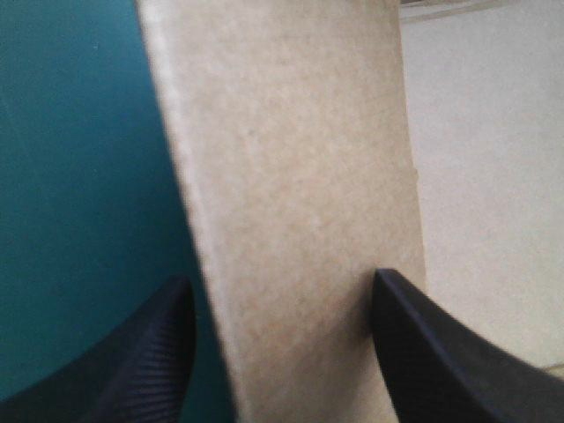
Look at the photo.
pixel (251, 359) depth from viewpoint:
7.9 centimeters
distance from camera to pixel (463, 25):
17.5 centimeters
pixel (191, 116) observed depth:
6.7 centimeters
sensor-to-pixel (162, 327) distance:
9.1 centimeters
